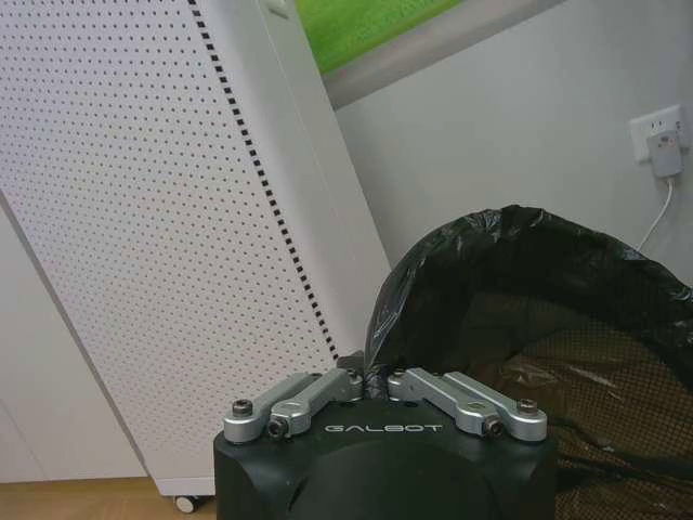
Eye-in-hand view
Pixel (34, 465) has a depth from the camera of 111.0 cm.
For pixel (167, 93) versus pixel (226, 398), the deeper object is pixel (226, 398).
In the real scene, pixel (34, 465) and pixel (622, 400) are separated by 137.7 cm, point to point.
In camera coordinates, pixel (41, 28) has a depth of 61.2 cm.
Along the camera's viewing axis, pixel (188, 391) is 74.8 cm out.
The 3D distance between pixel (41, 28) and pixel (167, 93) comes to 23.1 cm.
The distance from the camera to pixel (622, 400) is 25.9 cm.
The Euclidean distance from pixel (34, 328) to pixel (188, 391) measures 43.2 cm.
